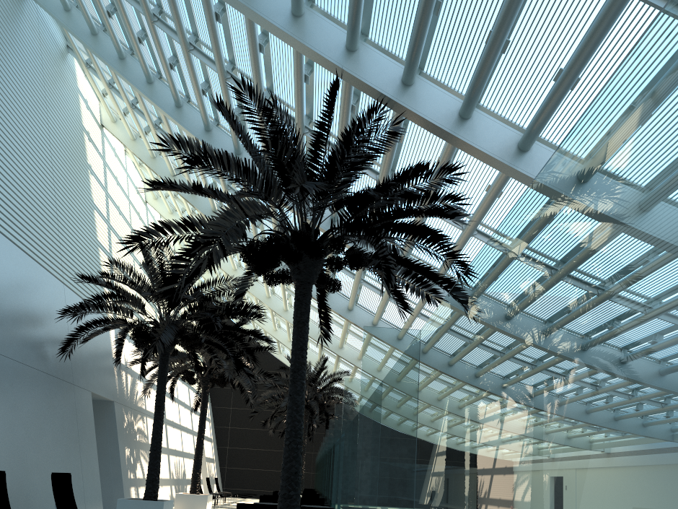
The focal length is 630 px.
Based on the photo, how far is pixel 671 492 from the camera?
1501 millimetres

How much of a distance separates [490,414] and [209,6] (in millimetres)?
10102

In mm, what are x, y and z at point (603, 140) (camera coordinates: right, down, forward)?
(882, -369, 2223)

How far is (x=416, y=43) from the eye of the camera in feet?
29.2

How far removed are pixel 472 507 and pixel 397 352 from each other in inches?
89.0

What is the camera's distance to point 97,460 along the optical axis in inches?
597

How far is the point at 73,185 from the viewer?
59.5 feet

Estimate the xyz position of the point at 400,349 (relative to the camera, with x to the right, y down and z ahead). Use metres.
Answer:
(0.54, 0.83, 5.47)

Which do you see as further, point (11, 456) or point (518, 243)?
point (11, 456)

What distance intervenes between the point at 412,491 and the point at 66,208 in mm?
14663

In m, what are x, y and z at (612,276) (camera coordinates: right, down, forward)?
(0.86, 0.07, 2.00)

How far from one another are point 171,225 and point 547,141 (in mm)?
5584

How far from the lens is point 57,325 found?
569 inches

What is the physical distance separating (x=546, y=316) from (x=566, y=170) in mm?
559

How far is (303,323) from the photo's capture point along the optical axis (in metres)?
8.95

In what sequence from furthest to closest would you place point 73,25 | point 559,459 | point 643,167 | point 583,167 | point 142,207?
point 142,207 > point 73,25 > point 583,167 > point 559,459 > point 643,167

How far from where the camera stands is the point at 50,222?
15.6 metres

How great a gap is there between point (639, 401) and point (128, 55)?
56.0 ft

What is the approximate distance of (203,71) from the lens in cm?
1465

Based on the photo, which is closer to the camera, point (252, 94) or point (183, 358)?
point (252, 94)

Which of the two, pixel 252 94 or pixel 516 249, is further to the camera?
pixel 252 94

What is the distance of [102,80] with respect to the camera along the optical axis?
777 inches

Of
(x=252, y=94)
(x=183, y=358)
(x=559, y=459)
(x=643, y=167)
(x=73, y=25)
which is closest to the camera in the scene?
(x=643, y=167)
